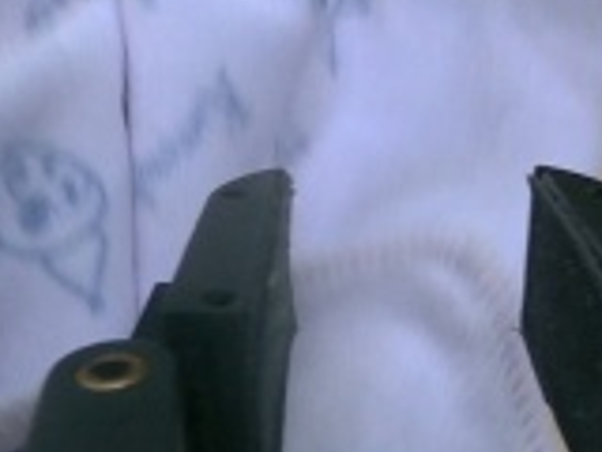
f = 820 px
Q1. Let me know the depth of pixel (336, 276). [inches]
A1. 6.6 inches

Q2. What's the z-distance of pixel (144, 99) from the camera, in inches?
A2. 6.3 inches

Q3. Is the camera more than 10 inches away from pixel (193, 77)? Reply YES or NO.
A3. NO

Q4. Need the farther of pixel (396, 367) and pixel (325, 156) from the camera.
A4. pixel (325, 156)

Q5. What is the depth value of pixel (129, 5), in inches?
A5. 6.8 inches

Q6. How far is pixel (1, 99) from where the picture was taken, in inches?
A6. 5.9 inches

